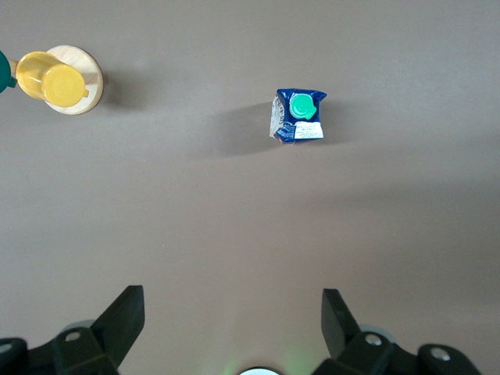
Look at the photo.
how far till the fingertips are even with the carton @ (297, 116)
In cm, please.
The fingertips would draw level with the carton @ (297, 116) after a forward move of 25.1 centimeters.
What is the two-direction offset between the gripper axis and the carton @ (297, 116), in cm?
Lining up the fingers on the carton @ (297, 116) means moving them 6.9 centimeters to the right and 14.0 centimeters up.
